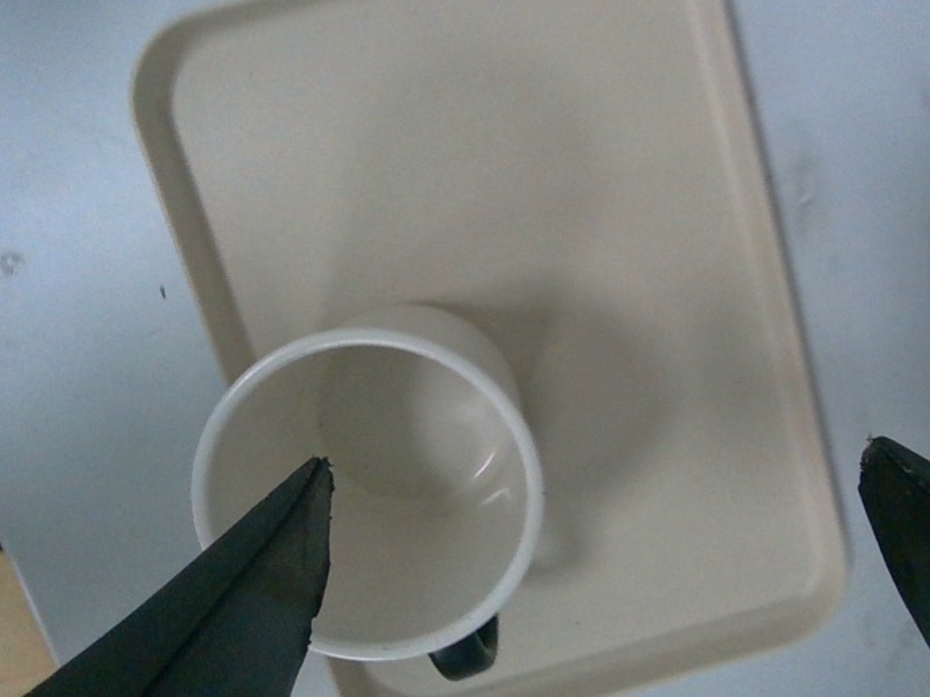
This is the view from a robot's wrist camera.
For the mug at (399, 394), what's the left/right correction for the gripper? Tell me briefly. Answer: It's 5.4 centimetres to the left.
How much does the wrist need to advance for the fingertips to be even with the mug? Tell me briefly. Answer: Approx. 12.4 centimetres.
